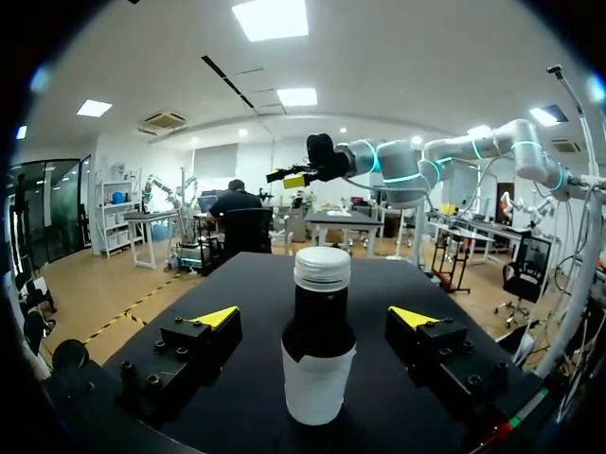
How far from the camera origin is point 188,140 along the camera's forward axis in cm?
346.7

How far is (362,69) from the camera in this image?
5.245 ft

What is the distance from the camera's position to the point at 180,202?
2.24 meters

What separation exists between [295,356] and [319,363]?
0.02 metres

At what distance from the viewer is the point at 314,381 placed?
0.13 m

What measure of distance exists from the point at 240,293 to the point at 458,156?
825mm

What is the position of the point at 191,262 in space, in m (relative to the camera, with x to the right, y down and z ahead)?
(-1.469, 0.367, 2.194)

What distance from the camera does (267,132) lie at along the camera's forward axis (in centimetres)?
359.5

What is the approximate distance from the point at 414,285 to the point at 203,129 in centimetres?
400.3

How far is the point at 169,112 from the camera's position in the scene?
212.8 centimetres

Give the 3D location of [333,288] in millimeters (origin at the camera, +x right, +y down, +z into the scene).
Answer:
(16, 36, 128)

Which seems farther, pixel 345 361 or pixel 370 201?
pixel 370 201

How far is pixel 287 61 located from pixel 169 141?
3283 mm

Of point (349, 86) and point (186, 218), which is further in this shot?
point (186, 218)

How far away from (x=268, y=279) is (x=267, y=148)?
164.25 inches

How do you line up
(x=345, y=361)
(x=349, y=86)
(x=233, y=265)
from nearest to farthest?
(x=345, y=361) < (x=233, y=265) < (x=349, y=86)

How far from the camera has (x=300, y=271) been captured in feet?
0.44

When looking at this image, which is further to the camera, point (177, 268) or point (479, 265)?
point (479, 265)

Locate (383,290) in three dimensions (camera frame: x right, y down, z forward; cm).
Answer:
(19.1, 14.9, 48.0)

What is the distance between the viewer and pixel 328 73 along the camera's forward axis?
1.75m

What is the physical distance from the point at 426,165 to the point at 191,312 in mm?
740

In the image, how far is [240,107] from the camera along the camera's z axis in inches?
101.33

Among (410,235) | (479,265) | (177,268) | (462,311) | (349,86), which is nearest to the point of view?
(462,311)
